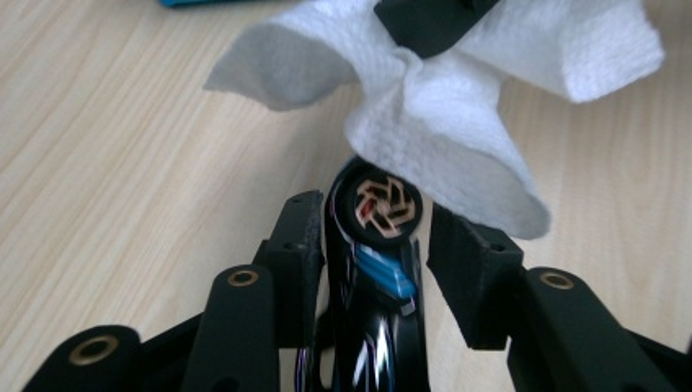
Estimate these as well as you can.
Prompt: Tell me the distance from the camera to the stiff black gadget at (379, 206).
Response: Depth: 0.102 meters.

Prompt: how far away is the stiff black gadget at (379, 206) from the spot at (25, 347)
Response: Around 0.161 meters, point to point.

Prompt: How far is the spot at (136, 23) from where the picture was taken?
Response: Estimated at 0.209 meters.

Prompt: How far does the spot at (186, 309) lie from the point of view of this shot?
Response: Roughly 0.151 meters.

Prompt: Kindly provide the distance between the spot at (268, 136) and the spot at (661, 213).
Response: I get 0.191 meters.

Prompt: What's the range from the camera to the spot at (578, 131)?
Response: Around 0.179 meters.

Prompt: If I'm looking through this camera, how far away is the spot at (268, 136)?
Response: The camera is 0.180 meters from the spot at (268, 136).

